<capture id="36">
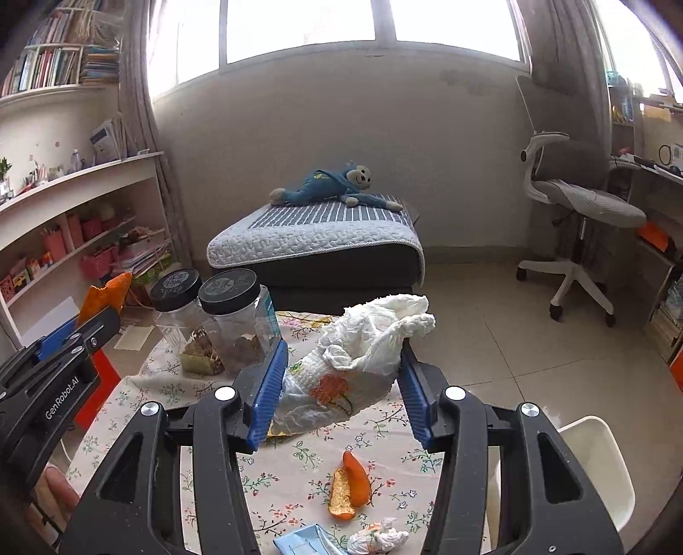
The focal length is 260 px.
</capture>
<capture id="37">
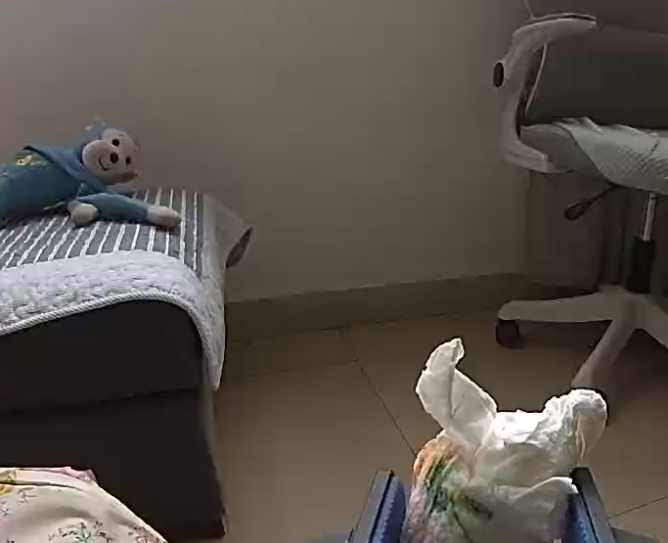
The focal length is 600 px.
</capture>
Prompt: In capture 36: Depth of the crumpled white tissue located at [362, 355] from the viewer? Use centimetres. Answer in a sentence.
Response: The crumpled white tissue located at [362, 355] sits about 9.8 cm away.

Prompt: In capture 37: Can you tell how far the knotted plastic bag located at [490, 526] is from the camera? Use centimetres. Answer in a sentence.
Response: The knotted plastic bag located at [490, 526] sits about 9.9 cm away.

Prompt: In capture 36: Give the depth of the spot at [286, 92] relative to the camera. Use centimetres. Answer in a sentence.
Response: It's roughly 92.9 cm from the lens.

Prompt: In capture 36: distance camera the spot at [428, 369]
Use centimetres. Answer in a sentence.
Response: I'd estimate 8.9 cm.

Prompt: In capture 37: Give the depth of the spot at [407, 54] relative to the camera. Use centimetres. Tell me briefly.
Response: Estimated at 123.0 cm.

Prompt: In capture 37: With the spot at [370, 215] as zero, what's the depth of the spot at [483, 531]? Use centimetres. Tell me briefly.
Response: Estimated -123.2 cm.

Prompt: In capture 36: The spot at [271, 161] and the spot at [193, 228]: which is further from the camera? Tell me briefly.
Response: The spot at [193, 228], by depth.

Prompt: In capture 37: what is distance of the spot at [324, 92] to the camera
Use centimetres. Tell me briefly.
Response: Roughly 122.2 cm from the viewpoint.

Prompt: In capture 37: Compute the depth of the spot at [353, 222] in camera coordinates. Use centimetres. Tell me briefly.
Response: Approximately 132.8 cm.

